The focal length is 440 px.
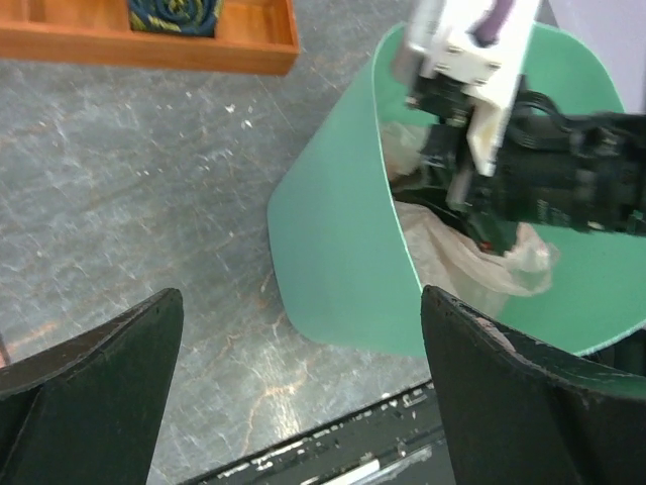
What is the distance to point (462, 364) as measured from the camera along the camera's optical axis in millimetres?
111

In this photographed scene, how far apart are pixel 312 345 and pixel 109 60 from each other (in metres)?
0.354

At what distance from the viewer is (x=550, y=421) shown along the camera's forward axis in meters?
0.072

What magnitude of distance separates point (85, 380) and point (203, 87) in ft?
1.452

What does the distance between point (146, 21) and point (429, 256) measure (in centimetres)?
33.5

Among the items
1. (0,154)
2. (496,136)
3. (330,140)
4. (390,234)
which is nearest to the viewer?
(496,136)

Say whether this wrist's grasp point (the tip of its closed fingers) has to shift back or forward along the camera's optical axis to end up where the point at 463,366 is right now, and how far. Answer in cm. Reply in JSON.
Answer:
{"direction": "back", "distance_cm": 3.9}

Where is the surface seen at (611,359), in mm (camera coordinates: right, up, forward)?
(309, -125, 477)

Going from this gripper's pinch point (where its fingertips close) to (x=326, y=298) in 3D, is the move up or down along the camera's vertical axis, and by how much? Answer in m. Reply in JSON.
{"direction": "down", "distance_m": 0.023}

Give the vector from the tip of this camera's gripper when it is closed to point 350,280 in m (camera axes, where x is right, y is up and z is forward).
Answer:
(0.026, -0.006, 0.137)

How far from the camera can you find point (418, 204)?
299 mm

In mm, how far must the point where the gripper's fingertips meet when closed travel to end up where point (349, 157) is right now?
128

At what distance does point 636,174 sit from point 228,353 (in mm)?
352

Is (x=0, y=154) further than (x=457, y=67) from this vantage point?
Yes

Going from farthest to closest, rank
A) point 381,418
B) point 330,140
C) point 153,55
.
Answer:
point 381,418 → point 153,55 → point 330,140

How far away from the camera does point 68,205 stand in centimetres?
39.2

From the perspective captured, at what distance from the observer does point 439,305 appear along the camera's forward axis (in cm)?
13.0

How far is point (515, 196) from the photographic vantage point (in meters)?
0.214

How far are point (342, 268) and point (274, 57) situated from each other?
29.0cm

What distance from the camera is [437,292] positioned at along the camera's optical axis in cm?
13.6

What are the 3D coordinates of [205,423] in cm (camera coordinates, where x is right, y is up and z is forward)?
(-11.0, -16.9, 40.0)

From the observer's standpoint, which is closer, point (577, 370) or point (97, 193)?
point (577, 370)

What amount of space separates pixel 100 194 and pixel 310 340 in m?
0.253

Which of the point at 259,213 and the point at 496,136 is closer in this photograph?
the point at 496,136

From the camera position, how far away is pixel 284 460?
1.380ft

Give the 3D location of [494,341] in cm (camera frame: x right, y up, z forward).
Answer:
(3.7, -2.2, 9.7)

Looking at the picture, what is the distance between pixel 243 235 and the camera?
17.81 inches
